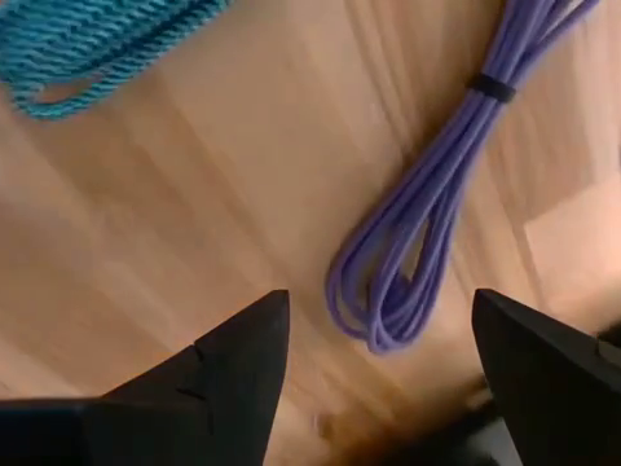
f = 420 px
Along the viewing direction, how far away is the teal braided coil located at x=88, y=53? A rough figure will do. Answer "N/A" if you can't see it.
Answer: around 98 millimeters
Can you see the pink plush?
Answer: no
